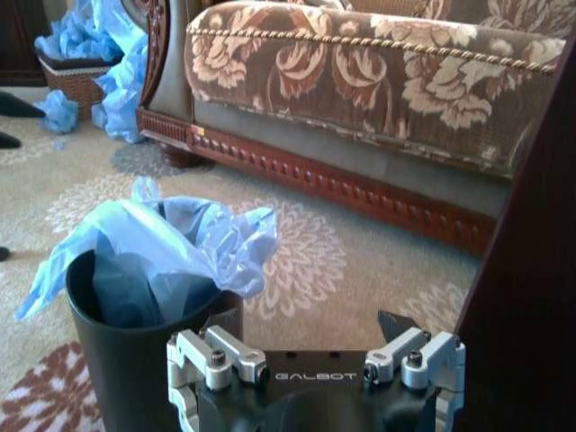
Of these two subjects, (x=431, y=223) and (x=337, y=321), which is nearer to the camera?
(x=337, y=321)

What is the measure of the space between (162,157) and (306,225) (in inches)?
25.98

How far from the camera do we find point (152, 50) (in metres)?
0.988

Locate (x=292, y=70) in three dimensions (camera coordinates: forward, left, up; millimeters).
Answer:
(763, -7, 295)

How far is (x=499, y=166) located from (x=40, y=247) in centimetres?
113.1

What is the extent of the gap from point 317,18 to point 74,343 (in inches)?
30.30

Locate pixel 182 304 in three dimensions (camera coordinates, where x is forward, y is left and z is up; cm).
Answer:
(37.8, 13.9, -8.0)

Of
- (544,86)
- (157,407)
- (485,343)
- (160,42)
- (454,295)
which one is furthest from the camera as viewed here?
(160,42)

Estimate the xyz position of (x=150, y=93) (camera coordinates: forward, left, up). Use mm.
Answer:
(1061, 507, 351)

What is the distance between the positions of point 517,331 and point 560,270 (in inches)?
3.58

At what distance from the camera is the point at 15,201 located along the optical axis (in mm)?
885

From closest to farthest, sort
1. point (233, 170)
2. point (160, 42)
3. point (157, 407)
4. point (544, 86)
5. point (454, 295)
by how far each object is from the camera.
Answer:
point (157, 407)
point (544, 86)
point (454, 295)
point (160, 42)
point (233, 170)

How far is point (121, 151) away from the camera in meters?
1.210

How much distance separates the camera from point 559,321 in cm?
42.4

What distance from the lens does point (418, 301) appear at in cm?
76.9

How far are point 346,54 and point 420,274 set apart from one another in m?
0.501

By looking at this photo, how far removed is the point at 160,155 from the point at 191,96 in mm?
313

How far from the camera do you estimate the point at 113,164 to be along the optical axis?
1126 mm

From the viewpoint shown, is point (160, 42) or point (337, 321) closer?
point (337, 321)

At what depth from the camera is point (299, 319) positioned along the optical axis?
0.692 m

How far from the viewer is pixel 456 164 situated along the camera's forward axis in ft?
2.250

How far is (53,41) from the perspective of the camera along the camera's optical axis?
54.40 inches

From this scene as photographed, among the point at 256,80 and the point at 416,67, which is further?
the point at 256,80
